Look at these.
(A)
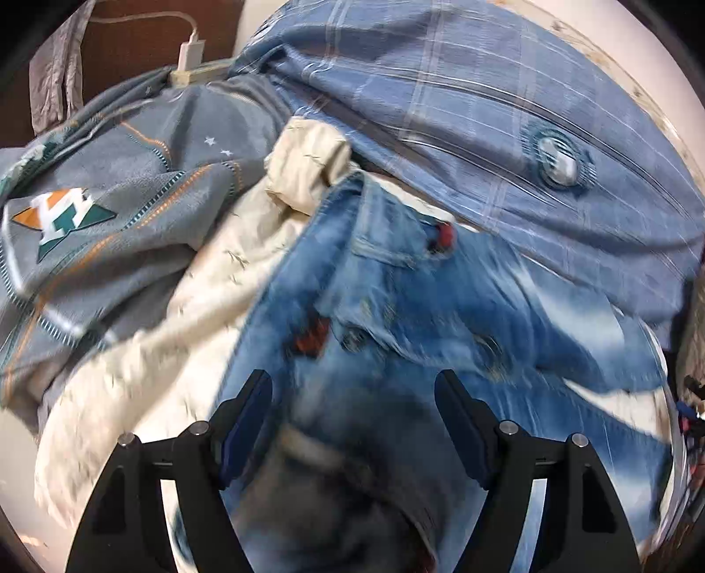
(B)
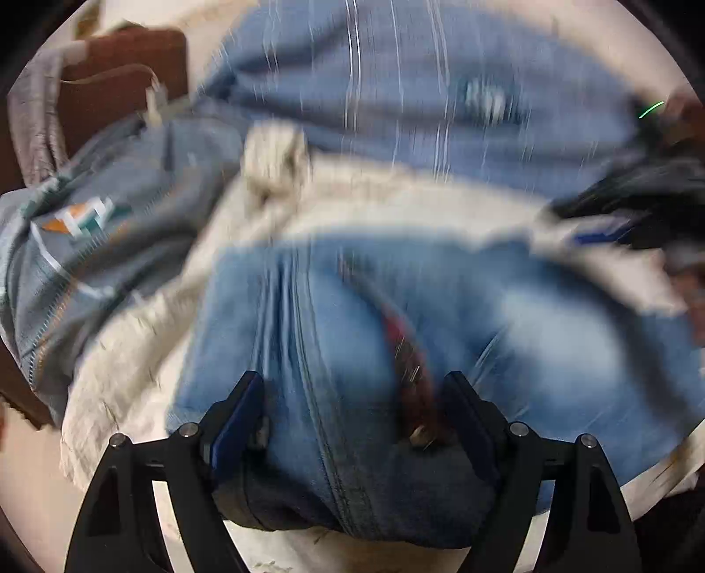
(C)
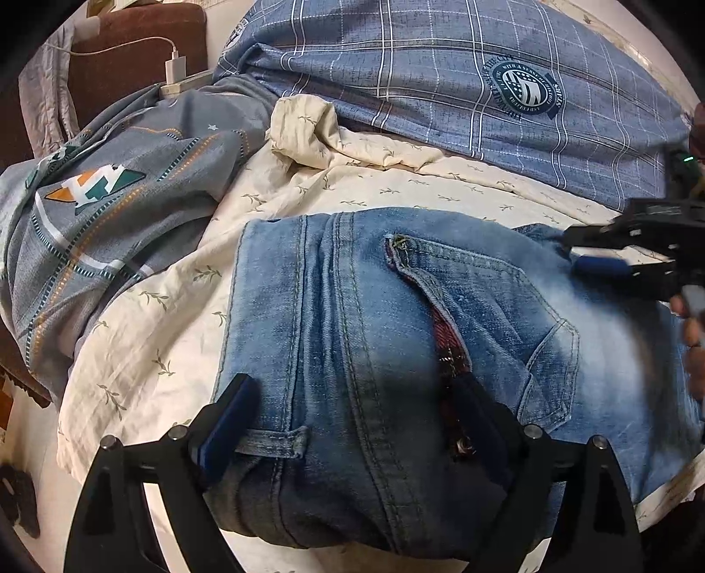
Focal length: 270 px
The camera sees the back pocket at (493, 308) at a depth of 12.9 cm.
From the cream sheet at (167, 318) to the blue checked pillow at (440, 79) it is 44.5 cm.
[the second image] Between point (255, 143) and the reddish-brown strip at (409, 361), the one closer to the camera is the reddish-brown strip at (409, 361).
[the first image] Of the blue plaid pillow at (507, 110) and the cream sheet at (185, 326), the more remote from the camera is the blue plaid pillow.
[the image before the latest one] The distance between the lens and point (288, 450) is 9.7 cm.
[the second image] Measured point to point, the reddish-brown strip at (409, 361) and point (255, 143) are 32.1 cm apart.
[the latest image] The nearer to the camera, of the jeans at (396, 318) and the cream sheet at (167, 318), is the jeans.
